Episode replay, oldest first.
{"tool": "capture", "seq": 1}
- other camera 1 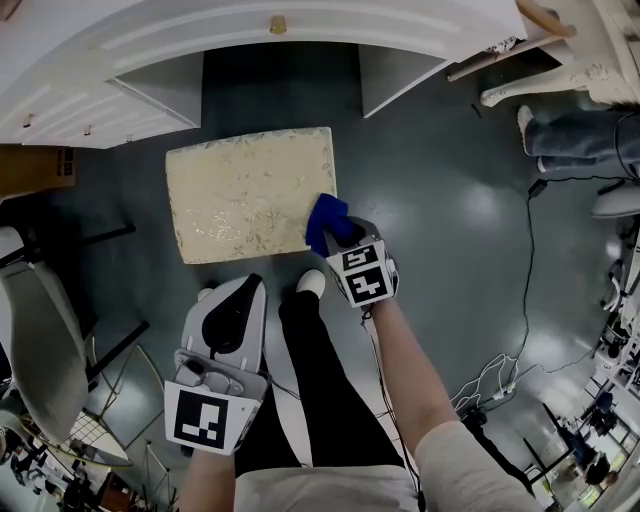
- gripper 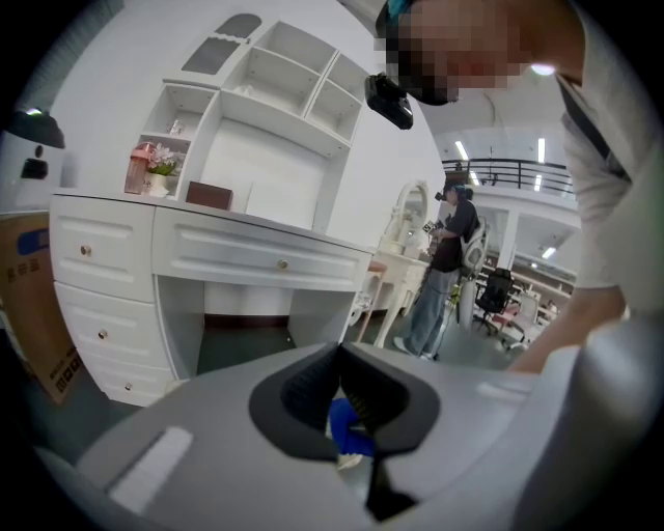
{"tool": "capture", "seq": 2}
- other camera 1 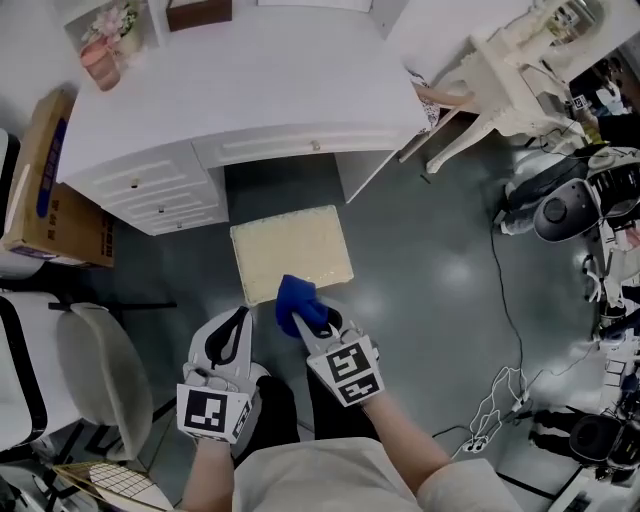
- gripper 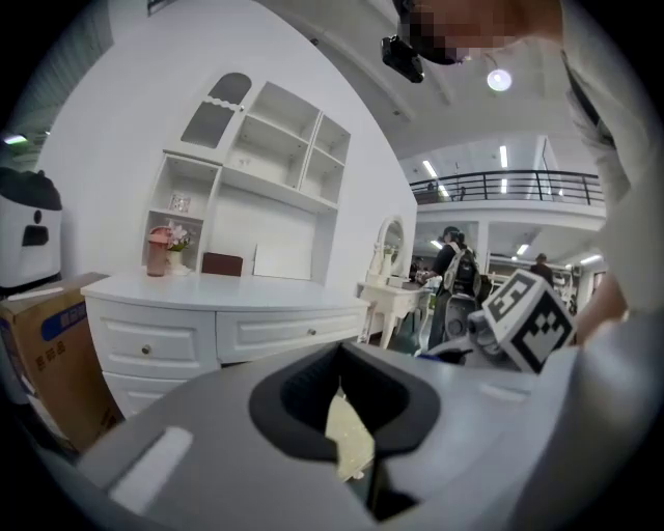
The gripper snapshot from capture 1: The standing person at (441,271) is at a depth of 98 centimetres.
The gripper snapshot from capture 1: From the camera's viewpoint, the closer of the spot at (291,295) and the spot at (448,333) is the spot at (291,295).
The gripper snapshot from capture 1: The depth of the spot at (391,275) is 113 centimetres.
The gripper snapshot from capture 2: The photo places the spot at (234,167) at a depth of 59 centimetres.
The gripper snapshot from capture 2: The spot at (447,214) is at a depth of 347 centimetres.
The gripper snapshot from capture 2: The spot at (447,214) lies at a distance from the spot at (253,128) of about 442 centimetres.
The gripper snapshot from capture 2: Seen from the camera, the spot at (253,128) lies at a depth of 66 centimetres.
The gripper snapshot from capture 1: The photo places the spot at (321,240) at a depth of 42 centimetres.
